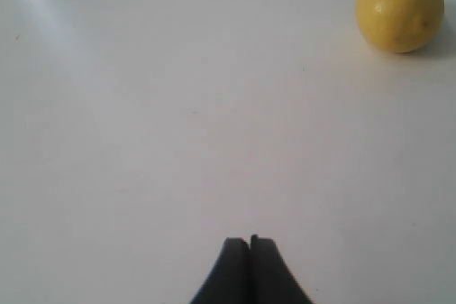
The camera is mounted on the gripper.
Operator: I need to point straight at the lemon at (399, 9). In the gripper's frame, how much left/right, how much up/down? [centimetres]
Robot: Go 9.9 centimetres to the right and 5.7 centimetres up.
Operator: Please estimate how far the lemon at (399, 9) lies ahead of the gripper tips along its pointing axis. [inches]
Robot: Approximately 7.9 inches.
